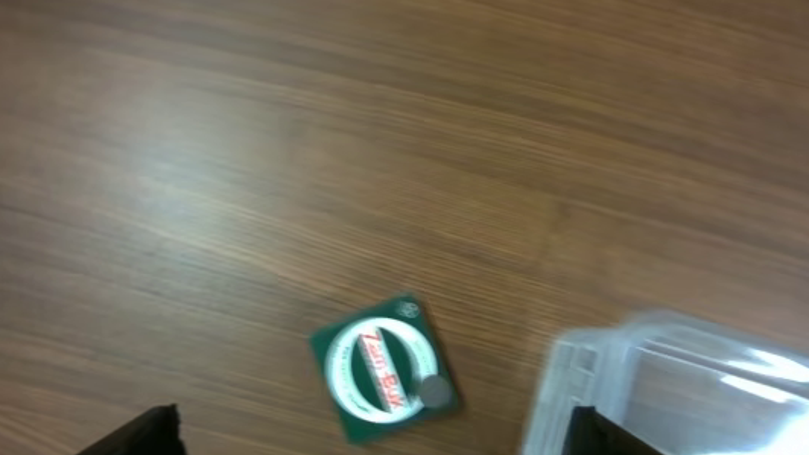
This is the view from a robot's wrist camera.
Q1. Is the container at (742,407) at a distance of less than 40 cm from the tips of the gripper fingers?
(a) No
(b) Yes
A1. b

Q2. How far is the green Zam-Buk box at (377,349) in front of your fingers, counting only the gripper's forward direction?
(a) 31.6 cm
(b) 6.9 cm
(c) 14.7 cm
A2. c

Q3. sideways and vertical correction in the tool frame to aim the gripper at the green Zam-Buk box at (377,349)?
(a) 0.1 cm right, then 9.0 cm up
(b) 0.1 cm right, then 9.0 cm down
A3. b

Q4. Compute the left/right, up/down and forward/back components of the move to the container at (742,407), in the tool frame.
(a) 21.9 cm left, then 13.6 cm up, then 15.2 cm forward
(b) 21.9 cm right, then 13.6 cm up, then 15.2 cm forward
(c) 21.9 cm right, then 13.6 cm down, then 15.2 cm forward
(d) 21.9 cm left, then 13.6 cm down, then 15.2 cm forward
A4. c

